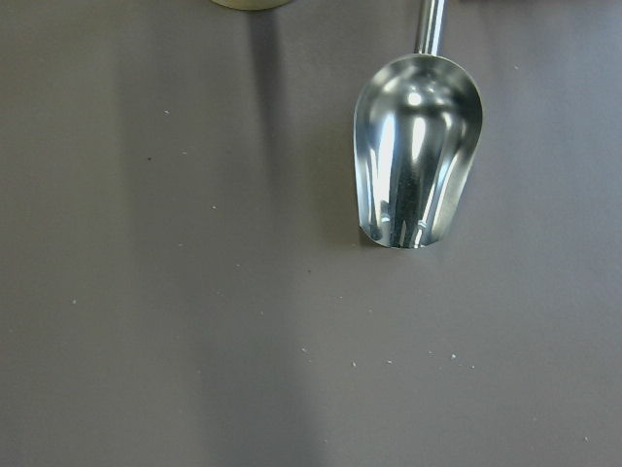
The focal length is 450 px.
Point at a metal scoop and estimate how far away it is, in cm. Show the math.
Position in the image: (418, 114)
Edges: (418, 31), (418, 247)
Size in pixels = 247 - 31 = 216 px
True size ≈ 16.5 cm
Distance from the camera = focal length · true size / size in pixels = 450 · 16.5 / 216 = 34.4 cm
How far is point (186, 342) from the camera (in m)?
0.376
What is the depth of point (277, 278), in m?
0.376
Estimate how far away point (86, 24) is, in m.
0.398
